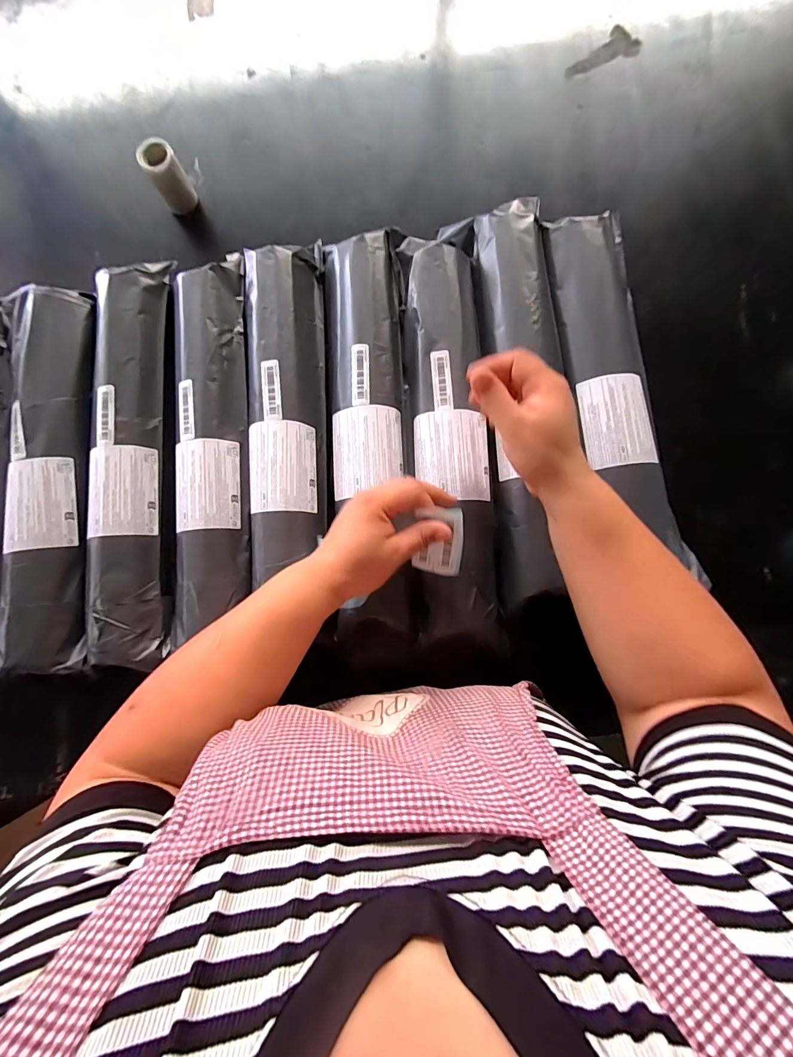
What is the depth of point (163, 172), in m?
0.51
